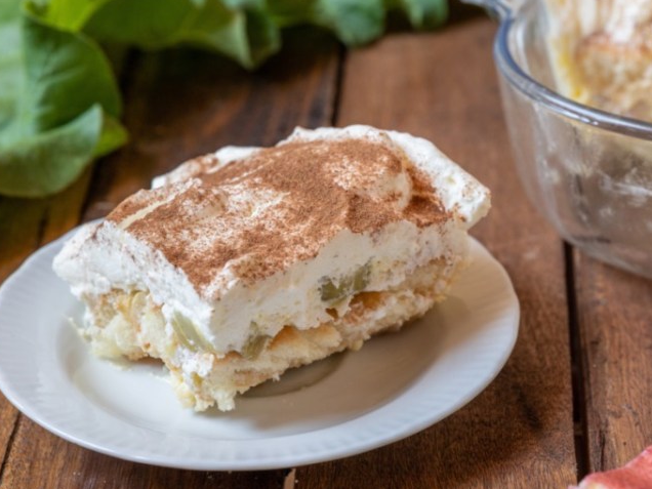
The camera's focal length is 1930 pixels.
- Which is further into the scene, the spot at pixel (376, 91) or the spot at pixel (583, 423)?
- The spot at pixel (376, 91).
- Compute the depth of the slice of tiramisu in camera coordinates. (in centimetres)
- 57.9 cm.
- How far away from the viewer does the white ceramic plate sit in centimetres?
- 60.5 cm.
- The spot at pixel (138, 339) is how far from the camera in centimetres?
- 60.9 cm.
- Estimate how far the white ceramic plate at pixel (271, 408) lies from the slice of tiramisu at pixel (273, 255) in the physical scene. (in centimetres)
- 5.5 cm.
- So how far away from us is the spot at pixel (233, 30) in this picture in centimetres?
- 83.2 cm.
